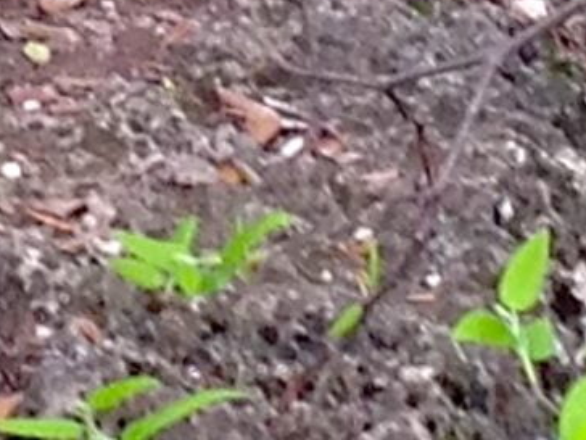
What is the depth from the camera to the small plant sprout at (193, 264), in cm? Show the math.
Edges: (116, 243), (291, 225)
Actual size across the line of sight ≈ 8.1 cm
Apparent size = sqrt((291 - 116)^2 + (243 - 225)^2) = 176 px
Focal length ≈ 5280 px
Depth = focal length * actual size / apparent size = 5280 * 8.1 / 176 = 243.0 cm
